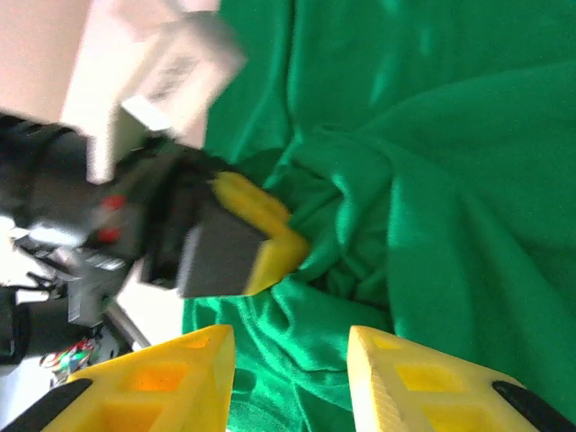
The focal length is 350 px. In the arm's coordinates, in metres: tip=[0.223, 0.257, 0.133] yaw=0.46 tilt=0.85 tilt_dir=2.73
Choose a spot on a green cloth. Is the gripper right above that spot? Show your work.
Green cloth: pixel (409, 125)
Going straight down, the gripper lands at: (400, 312)
Offset right in the image ≈ 0.003 m
Offset up in the image ≈ 0.094 m
Image right, in the arm's axes = (cos(yaw), sin(yaw)) = (cos(0.46), sin(0.46)) = (0.896, 0.444)
Image up, in the arm's axes = (-sin(yaw), cos(yaw)) = (-0.444, 0.896)
Move = offset right × image right + offset up × image up = 0.003 × (0.896, 0.444) + 0.094 × (-0.444, 0.896) = (-0.039, 0.086) m
New position = tip + move = (0.223, 0.257) + (-0.039, 0.086) = (0.184, 0.343) m
Distance to move = √((-0.039)² + 0.086²) = 0.094 m
Lined up (within 0.02 m)? 0.094 ≥ 0.02, so no
